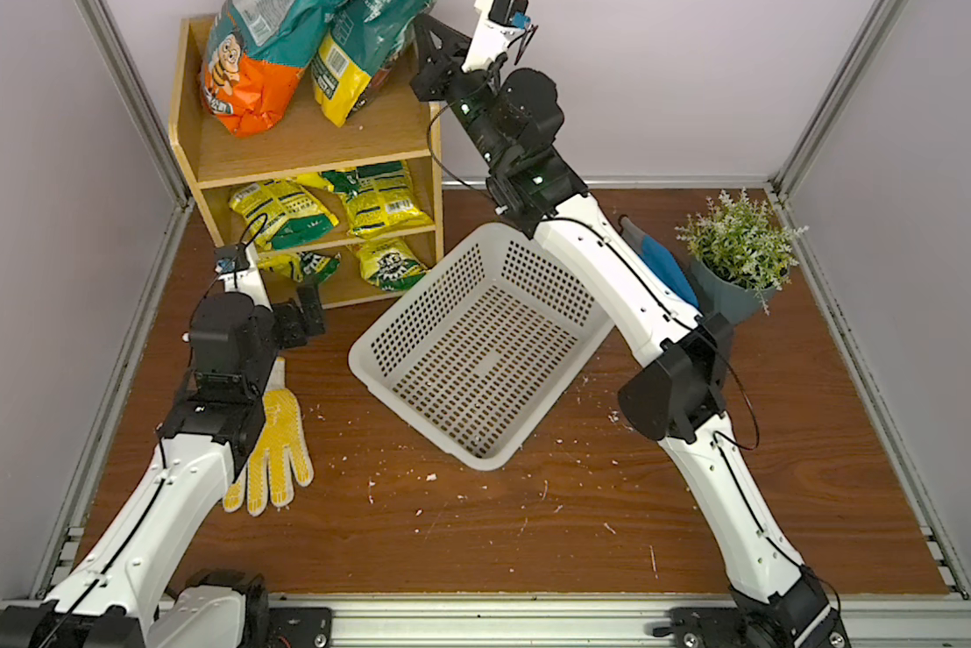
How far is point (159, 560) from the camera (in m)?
0.477
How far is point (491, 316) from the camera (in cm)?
103.9
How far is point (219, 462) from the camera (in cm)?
56.8
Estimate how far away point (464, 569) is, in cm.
80.7
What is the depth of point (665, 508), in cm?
84.6
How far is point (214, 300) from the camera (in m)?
0.652
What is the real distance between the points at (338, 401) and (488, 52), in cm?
55.8
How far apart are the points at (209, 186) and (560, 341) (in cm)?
57.0
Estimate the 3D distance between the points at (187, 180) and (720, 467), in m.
0.689
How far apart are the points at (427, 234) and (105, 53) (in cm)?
59.0
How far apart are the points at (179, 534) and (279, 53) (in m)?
0.535
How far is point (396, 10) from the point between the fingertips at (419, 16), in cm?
3.1
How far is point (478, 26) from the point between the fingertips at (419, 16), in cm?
10.1
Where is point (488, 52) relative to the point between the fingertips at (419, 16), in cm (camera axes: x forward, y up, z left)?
-6.0, -6.0, -7.7
